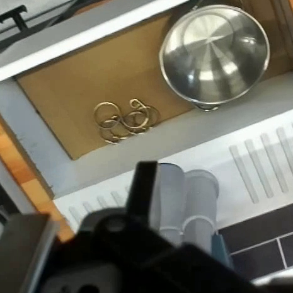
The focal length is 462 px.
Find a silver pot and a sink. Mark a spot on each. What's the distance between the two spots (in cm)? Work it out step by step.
Silver pot: at (214, 56), depth ≈ 53.1 cm
Sink: at (160, 151), depth ≈ 53.1 cm
Gap in the image plane ≈ 12.6 cm
Depth gap = 53.1 - 53.1 = 0.0 cm
Straight-line distance = sqrt(gap in the image plane^2 + depth gap^2) = sqrt(12.6^2 + 0.0^2) = 12.6 cm
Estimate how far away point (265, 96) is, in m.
0.539
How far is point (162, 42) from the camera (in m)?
0.543
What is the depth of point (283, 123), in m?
0.500
